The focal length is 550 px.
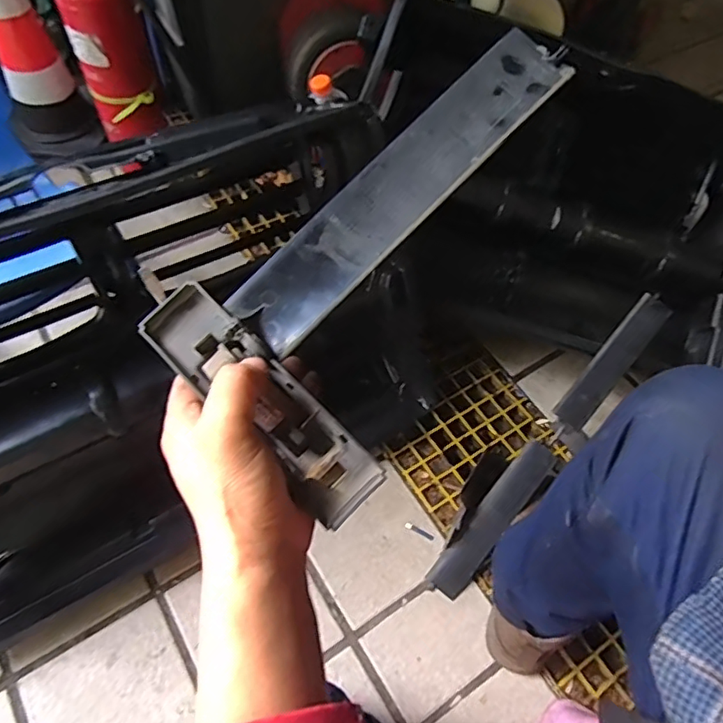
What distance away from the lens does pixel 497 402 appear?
3.481 ft

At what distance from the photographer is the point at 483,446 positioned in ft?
3.29

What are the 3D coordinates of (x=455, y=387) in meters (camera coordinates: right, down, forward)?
(0.179, 0.050, 1.056)

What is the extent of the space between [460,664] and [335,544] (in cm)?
25.4

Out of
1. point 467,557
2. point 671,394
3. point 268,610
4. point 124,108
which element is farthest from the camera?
point 124,108

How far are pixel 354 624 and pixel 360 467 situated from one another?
0.60m

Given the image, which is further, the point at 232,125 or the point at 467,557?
the point at 467,557

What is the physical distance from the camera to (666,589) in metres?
0.42

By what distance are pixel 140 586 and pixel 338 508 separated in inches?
25.37

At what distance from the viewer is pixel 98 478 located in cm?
90.2

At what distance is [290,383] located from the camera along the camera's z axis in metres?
0.35

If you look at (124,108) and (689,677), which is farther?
(124,108)

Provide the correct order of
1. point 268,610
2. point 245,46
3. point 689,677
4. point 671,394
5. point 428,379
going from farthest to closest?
point 245,46 → point 428,379 → point 671,394 → point 268,610 → point 689,677

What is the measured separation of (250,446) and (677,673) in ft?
0.66

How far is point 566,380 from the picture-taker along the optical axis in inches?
43.14

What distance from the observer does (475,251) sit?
1044mm

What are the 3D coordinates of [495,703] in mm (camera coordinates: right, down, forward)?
(190, 485, 783)

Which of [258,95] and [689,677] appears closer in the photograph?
[689,677]

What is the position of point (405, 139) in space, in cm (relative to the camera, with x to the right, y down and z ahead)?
(3.0, -15.0, 37.4)

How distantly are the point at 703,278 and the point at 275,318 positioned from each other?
982 millimetres

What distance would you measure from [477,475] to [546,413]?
22.7 cm

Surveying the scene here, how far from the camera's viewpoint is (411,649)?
81.8cm

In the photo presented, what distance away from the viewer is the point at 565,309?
1.10m
